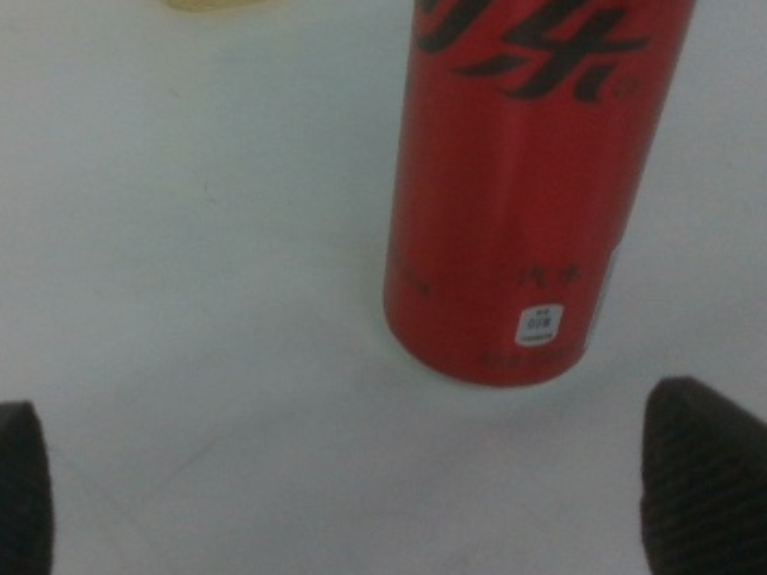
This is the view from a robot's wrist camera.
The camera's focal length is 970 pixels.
- sideways + vertical offset from gripper axis to the can @ (546,106)
Answer in cm.
= right by 4.1 and up by 2.3
- Quick one: depth of the can @ (546,106)? Answer in cm.
= 19.2
